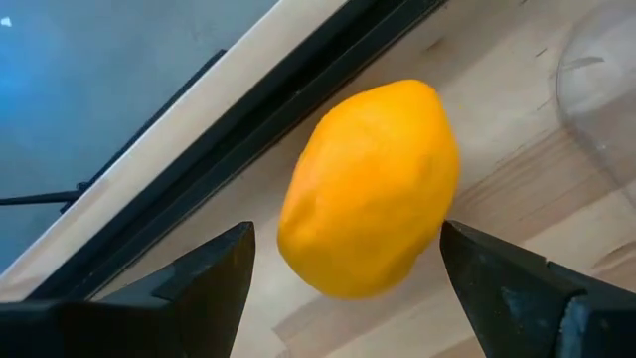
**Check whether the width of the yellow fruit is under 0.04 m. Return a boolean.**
False

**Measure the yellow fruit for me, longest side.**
close to 0.078 m

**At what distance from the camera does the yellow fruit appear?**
It's 0.097 m away.

